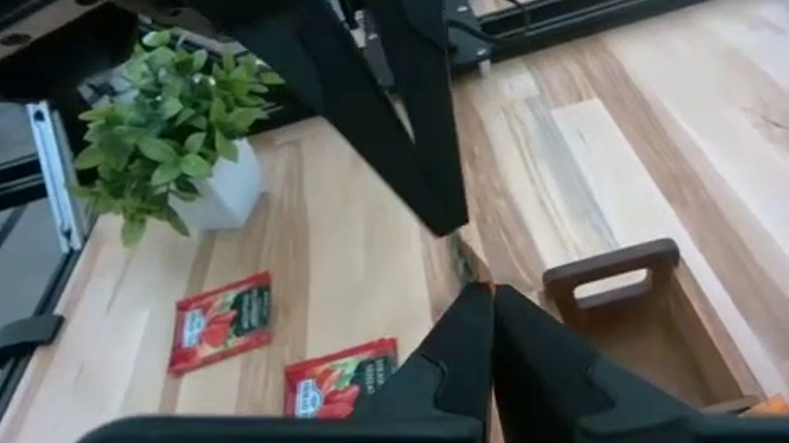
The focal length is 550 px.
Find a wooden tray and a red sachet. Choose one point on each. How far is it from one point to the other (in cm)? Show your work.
Wooden tray: at (643, 320), depth ≈ 30.3 cm
Red sachet: at (223, 317), depth ≈ 40.0 cm
Offset across the image ≈ 27.1 cm
Depth offset = 40.0 − 30.3 = 9.7 cm
Distance = √(offset across the image² + depth offset²) = √(27.1² + 9.7²) = 28.8 cm
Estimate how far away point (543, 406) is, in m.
0.07
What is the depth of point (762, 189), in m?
0.36
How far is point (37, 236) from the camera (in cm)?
214.6
